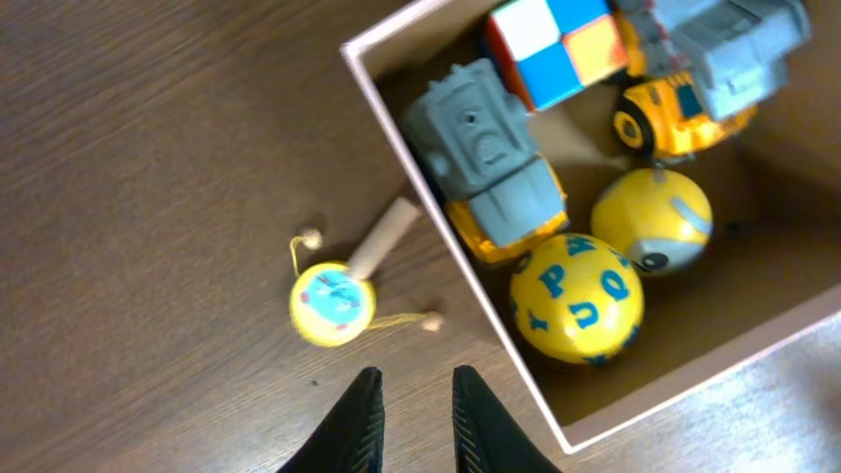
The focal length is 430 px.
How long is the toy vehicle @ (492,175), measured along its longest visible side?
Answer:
0.093 m
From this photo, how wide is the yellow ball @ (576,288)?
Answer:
0.060 m
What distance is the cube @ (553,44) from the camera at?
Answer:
0.199 m
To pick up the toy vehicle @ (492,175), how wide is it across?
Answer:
0.047 m
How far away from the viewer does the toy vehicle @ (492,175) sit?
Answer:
0.189 m
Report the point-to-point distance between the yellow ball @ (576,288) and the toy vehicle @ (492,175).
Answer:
0.064 m
